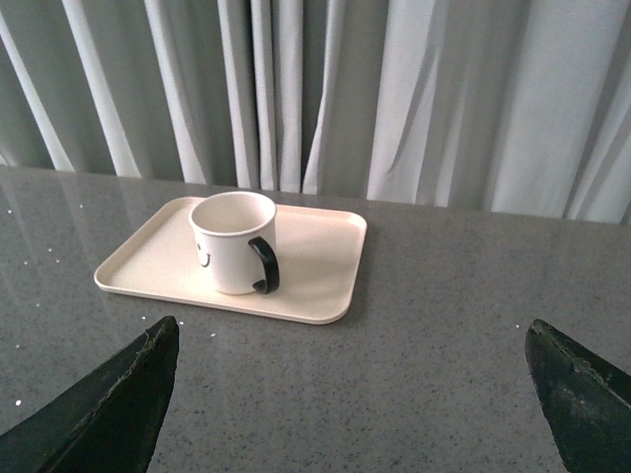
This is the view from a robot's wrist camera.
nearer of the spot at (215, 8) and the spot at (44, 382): the spot at (44, 382)
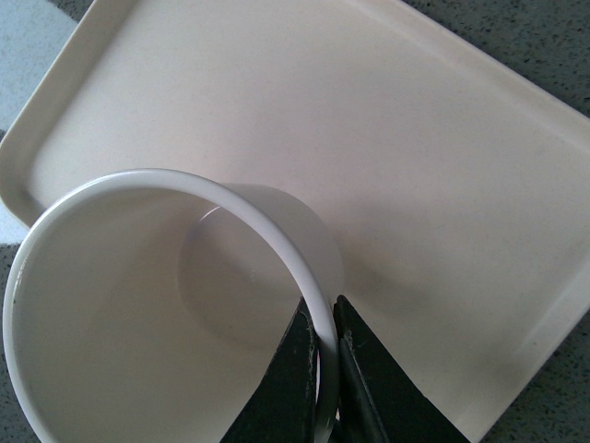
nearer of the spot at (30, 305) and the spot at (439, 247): the spot at (30, 305)
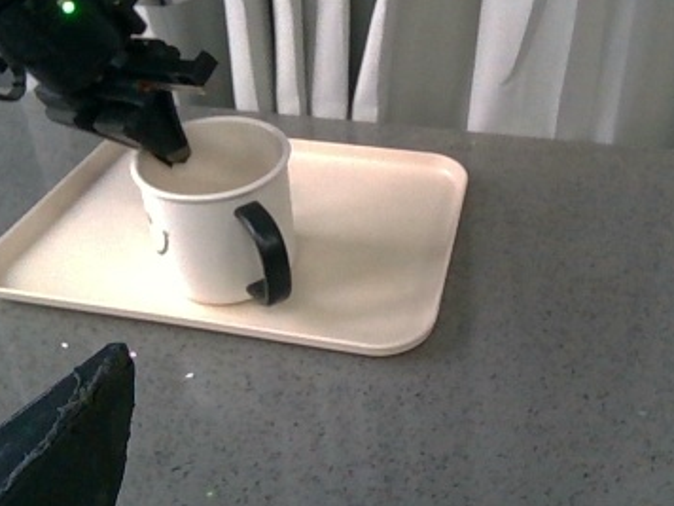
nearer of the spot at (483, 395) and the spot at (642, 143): the spot at (483, 395)
